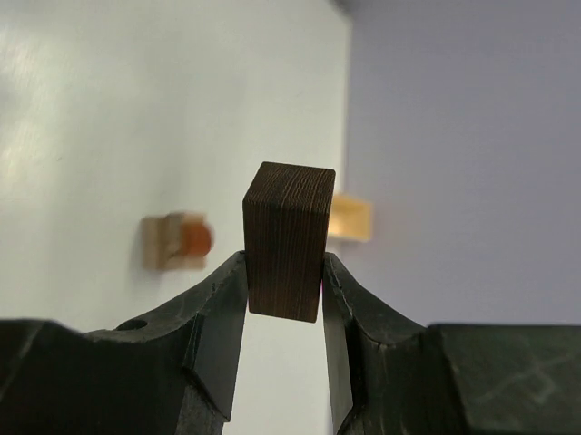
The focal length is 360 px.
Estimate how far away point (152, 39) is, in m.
0.420
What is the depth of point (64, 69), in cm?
34.6
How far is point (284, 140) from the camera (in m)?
0.604
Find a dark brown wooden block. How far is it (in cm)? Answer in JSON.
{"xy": [289, 237], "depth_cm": 12.4}
